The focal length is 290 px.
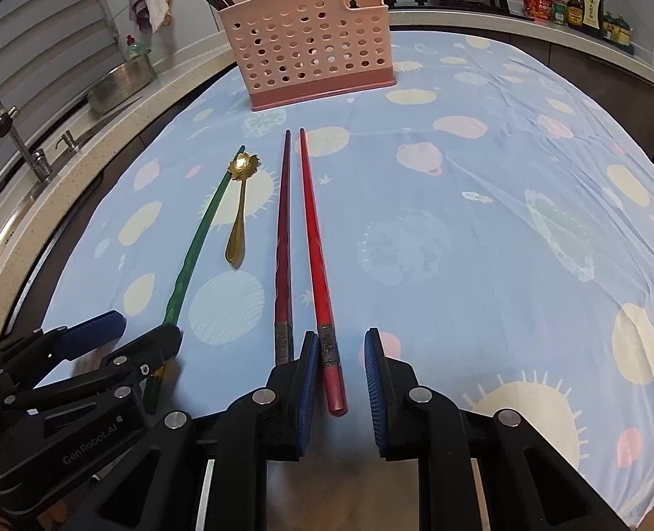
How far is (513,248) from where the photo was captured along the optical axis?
136 mm

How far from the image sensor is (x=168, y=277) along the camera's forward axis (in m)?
0.180

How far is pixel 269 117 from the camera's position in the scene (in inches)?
11.37

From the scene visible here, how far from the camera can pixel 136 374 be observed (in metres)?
0.102

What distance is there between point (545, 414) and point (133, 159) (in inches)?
23.25

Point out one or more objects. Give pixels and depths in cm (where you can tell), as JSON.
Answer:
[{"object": "worktop", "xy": [483, 235], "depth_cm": 14.6}, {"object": "sink faucet", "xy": [2, 122]}, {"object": "dark red chopstick", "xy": [283, 254], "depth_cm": 16.7}]

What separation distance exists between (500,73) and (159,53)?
3.516 feet

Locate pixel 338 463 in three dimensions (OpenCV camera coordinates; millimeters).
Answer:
(3, 78, 96)

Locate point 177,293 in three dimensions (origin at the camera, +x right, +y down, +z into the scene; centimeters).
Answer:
(-9.6, 1.7, 16.9)

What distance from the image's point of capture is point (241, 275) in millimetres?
166

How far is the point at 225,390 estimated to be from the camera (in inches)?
4.93

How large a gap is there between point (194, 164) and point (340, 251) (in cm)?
21.0

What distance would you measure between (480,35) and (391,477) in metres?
0.854

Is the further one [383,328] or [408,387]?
[383,328]

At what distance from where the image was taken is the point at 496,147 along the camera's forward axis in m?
0.191

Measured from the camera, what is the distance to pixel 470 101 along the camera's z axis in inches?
9.63

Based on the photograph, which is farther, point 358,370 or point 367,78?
point 367,78

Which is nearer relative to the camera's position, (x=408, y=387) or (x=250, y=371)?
(x=408, y=387)
